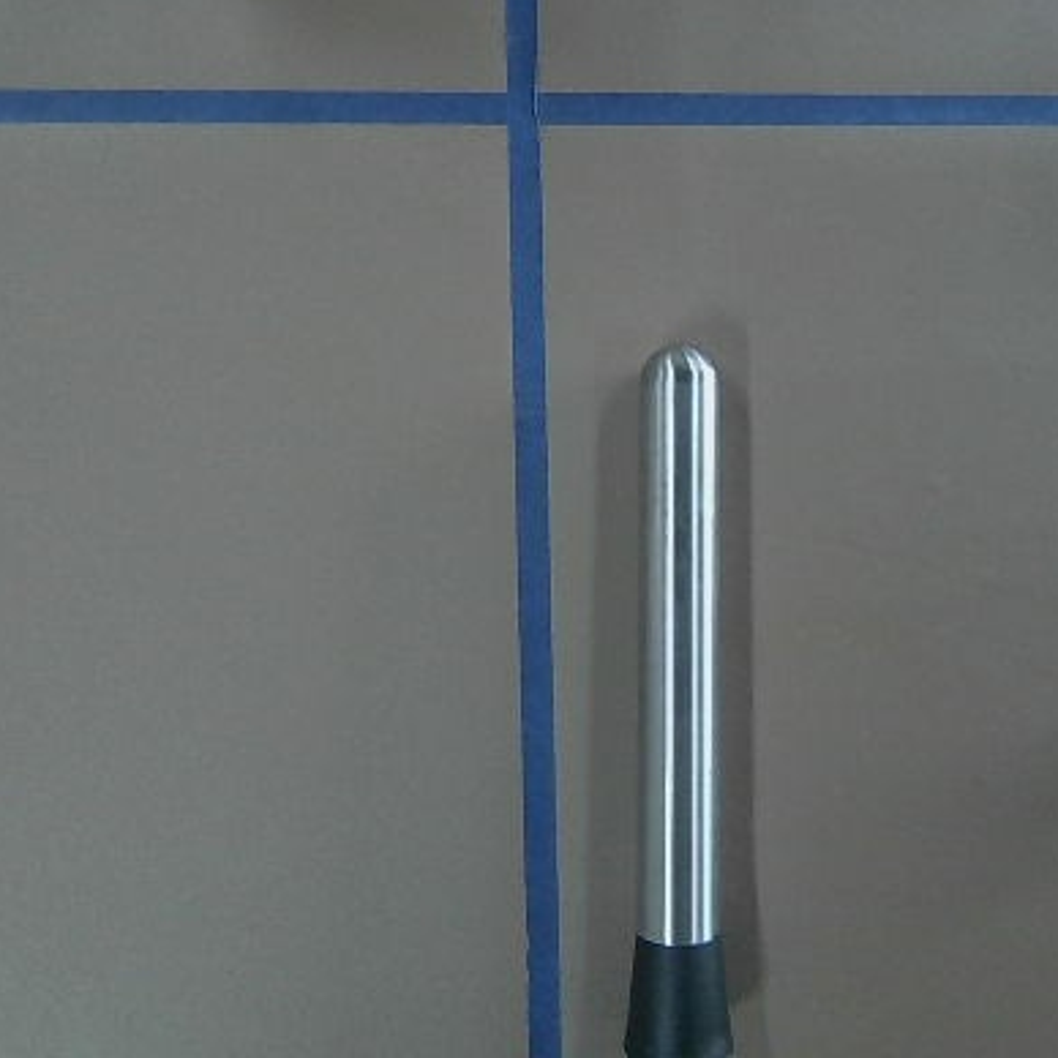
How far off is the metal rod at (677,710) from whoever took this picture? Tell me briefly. The distance from the camera to the metal rod at (677,710) is 0.372 meters.
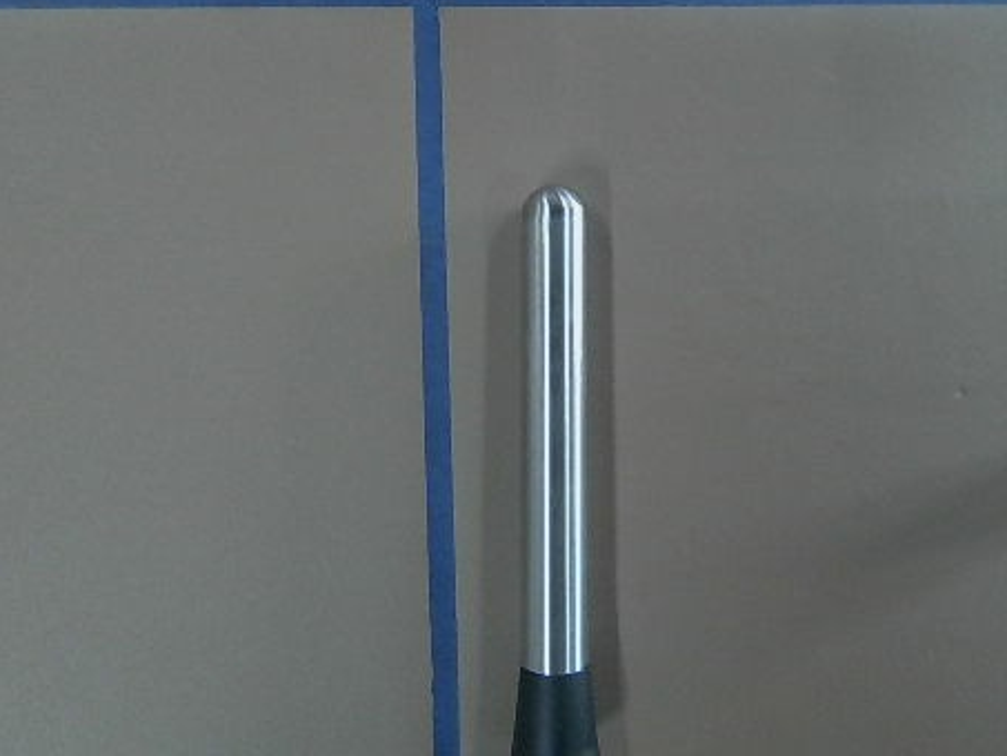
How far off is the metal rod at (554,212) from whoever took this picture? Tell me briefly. The distance from the camera to the metal rod at (554,212) is 0.374 meters.
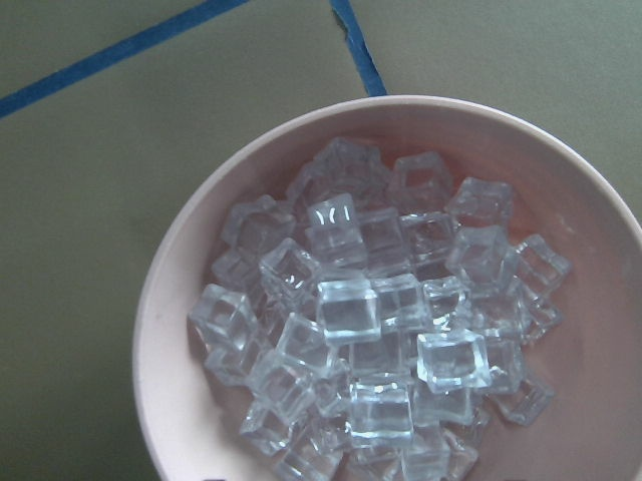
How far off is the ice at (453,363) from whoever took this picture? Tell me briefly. The distance from the camera to the ice at (453,363) is 0.190 meters.
